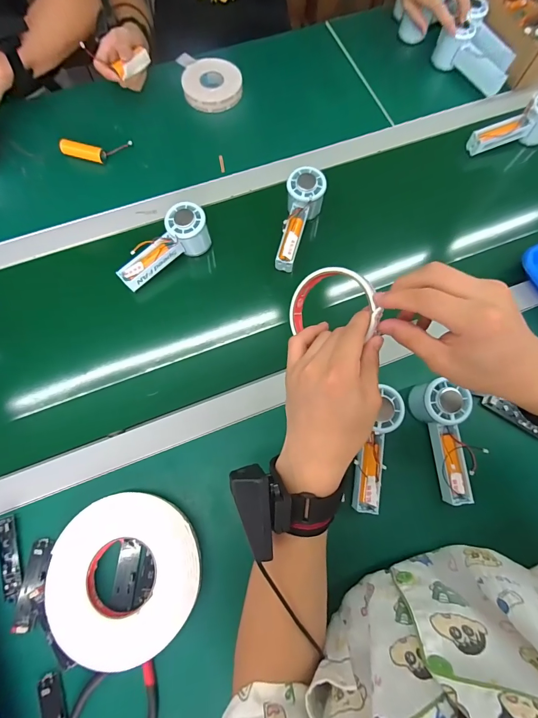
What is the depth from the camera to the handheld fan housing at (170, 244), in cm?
51.0
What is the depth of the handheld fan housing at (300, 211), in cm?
52.5
